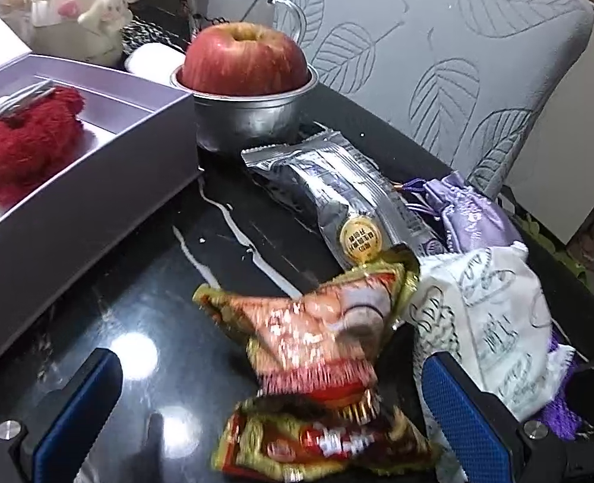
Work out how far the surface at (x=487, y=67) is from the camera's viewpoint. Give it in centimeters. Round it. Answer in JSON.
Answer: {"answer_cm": 33}
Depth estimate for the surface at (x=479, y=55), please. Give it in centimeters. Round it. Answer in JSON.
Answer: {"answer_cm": 33}
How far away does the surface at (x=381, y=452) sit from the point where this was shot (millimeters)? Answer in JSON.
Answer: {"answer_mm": 103}
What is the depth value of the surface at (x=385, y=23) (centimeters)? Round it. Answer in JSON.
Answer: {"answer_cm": 39}
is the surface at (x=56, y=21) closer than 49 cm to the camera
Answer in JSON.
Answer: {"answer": true}
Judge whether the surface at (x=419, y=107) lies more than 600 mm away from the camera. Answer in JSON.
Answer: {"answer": false}
